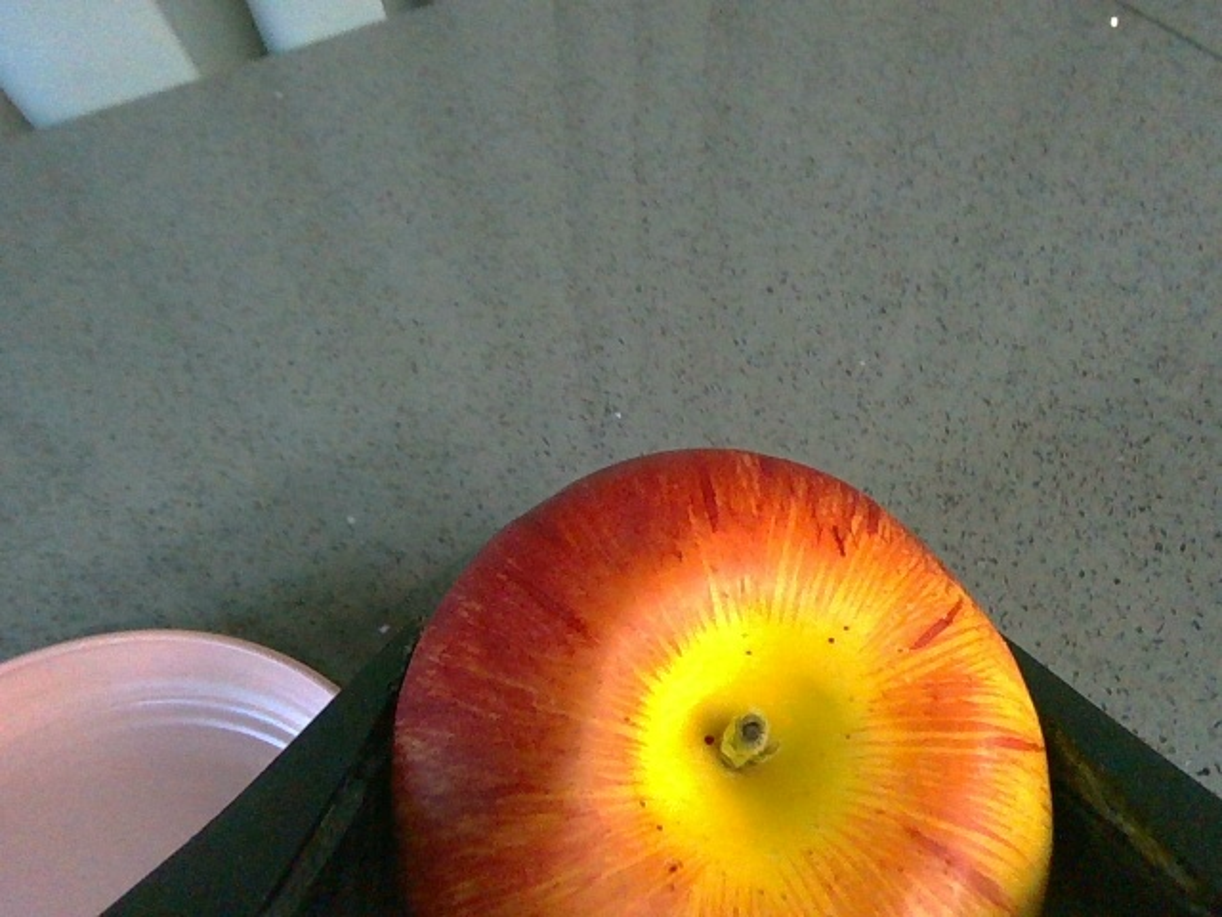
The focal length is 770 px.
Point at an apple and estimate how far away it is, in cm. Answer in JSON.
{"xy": [701, 692], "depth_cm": 7.0}
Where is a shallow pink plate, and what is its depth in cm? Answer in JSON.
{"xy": [138, 730], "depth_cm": 21.9}
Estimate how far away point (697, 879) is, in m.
0.06
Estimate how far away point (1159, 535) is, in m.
0.26
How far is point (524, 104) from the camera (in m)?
0.39
